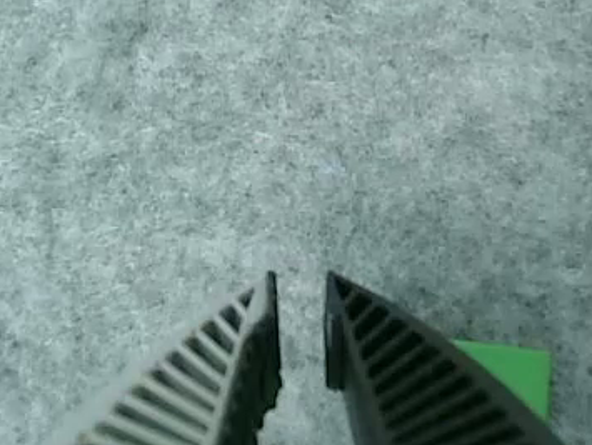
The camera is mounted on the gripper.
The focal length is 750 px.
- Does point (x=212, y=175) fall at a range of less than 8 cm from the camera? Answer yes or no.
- No.
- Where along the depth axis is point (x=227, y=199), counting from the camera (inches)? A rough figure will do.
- 7 in.
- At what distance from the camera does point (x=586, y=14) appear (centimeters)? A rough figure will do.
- 17 cm.
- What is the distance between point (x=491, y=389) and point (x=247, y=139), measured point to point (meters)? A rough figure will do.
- 0.10 m.
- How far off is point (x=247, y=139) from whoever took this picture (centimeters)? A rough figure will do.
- 18 cm.
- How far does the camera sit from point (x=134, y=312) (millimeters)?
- 179 mm.
